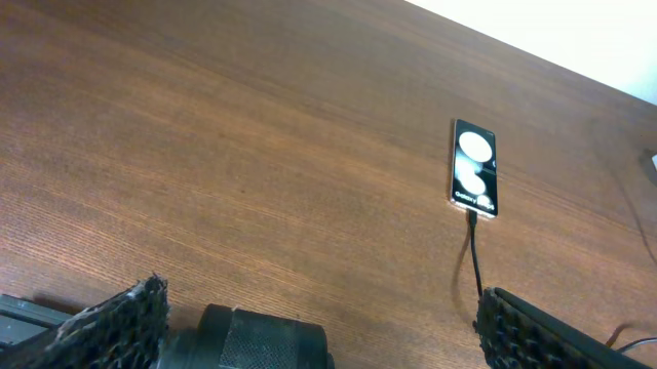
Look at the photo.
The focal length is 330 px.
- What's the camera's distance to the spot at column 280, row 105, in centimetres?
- 46.5 centimetres
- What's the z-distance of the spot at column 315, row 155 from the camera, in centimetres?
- 43.4 centimetres
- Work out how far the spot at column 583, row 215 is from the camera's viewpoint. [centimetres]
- 51.1 centimetres
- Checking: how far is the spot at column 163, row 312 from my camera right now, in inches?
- 3.7 inches
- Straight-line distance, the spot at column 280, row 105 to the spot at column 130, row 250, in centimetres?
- 25.9 centimetres
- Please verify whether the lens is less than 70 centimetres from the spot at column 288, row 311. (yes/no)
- Yes
